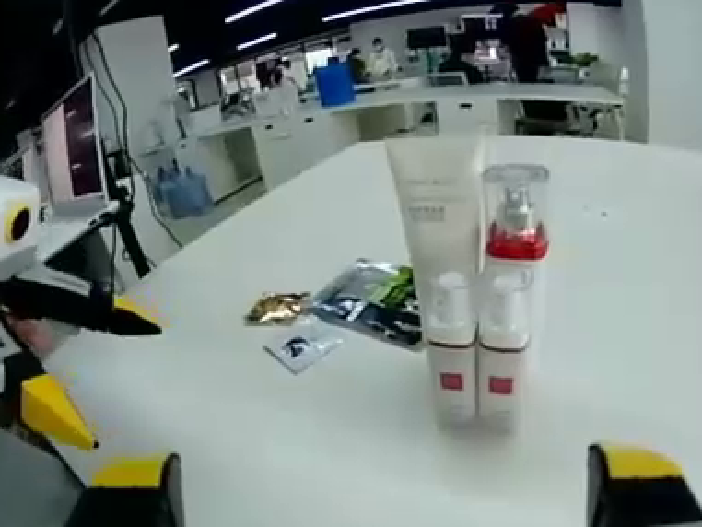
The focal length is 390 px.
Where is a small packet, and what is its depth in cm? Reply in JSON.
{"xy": [306, 343], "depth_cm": 37.1}
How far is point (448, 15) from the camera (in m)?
4.57
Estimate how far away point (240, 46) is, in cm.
476.2
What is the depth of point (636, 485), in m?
0.07
